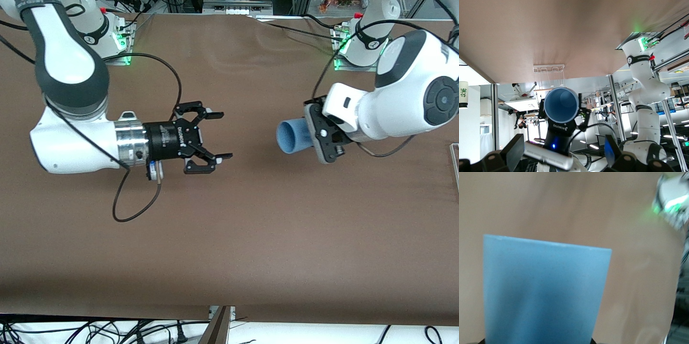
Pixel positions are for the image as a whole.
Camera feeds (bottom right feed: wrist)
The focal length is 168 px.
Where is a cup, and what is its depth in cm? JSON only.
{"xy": [544, 307], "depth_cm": 8.0}
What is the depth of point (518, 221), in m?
0.49
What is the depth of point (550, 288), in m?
0.08
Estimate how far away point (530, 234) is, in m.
0.50
